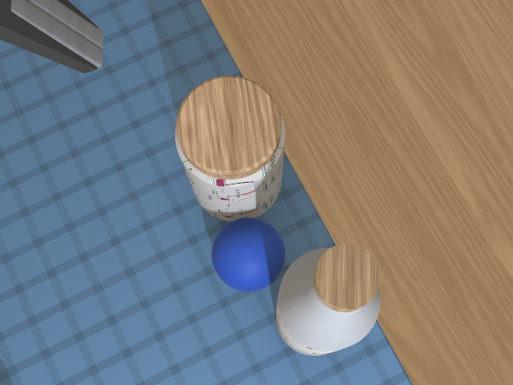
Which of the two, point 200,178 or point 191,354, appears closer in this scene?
point 200,178

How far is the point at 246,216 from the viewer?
531mm

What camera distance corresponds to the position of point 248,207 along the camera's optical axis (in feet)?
1.648

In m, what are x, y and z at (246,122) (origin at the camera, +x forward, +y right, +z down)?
(0.432, -0.006, -0.045)

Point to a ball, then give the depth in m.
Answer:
(248,254), 0.486 m

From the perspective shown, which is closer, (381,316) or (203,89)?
(203,89)

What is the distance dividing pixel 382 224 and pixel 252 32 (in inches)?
21.16

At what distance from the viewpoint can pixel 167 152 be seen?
1.858 ft

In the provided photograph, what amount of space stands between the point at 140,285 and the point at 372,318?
8.73 inches

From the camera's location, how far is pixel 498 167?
1475 mm

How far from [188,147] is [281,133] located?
0.211ft

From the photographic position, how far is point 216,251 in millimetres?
498

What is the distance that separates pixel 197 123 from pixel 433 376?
109.4 cm

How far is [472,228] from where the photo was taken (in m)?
1.440

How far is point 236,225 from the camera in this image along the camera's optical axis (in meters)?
0.499

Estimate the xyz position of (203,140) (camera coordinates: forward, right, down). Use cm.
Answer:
(42.9, -3.4, -3.3)

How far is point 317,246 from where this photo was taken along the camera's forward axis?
54.4 cm
